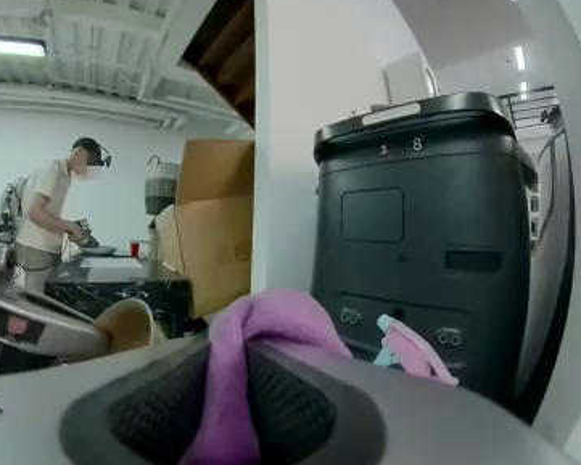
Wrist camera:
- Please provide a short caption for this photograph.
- A gripper's view of a purple cloth and a large black bin in an indoor workspace.
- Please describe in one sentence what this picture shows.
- A wide-angle indoor view shows a purple cloth draped over a gripper in the foreground, a large black bin on the right, and a person standing at a dark counter beside a cardboard box on the left.
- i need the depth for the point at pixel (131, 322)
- ~16.8 cm
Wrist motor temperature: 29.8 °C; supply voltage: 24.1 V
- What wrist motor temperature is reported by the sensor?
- 29.8 °C
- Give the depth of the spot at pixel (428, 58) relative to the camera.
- ~320.5 cm
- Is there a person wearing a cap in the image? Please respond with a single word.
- Yes
